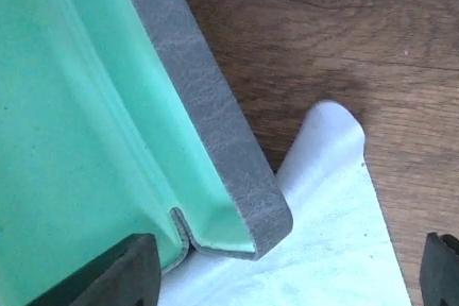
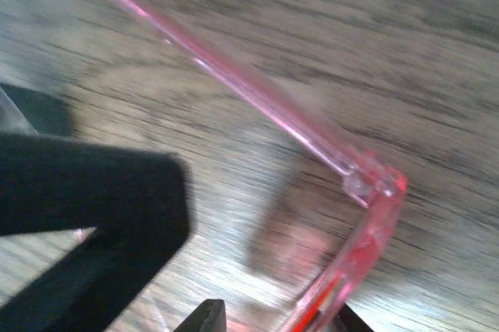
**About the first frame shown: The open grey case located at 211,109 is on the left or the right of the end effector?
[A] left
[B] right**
[A]

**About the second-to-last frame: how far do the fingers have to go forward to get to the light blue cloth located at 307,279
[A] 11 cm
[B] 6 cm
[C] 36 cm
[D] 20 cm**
[B]

